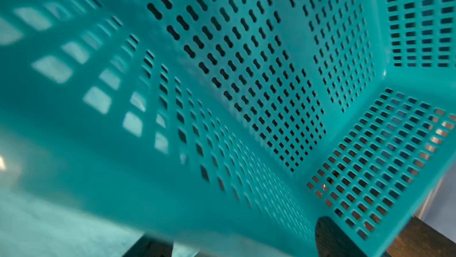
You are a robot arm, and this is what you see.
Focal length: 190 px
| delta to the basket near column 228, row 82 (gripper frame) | Left by 14 mm, then up by 31 mm, then forward by 84 mm. |
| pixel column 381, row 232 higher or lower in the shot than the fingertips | Lower. |
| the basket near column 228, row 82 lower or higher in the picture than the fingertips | Higher. |
